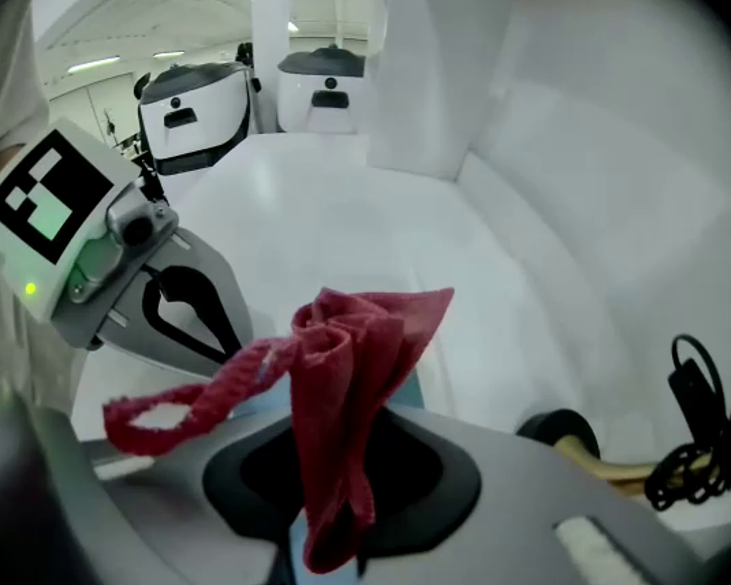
Relative to the camera, the cloth at [345, 364] sits at a depth of 8.3cm.
From where the picture was taken, the spot at [167, 257] is about 9.6cm away.
The distance between the lens and the spot at [493, 354] is 18.5cm.
The spot at [478, 343] appears at a camera distance of 19.0cm.
Looking through the camera, the spot at [414, 125] is about 34.9cm away.
The distance between the lens and the spot at [485, 401] is 15.6cm.
Seen from the camera, the spot at [480, 304] lies at a depth of 22.3cm.
The distance of the spot at [478, 343] from the cloth at [345, 364] is about 16.4cm.
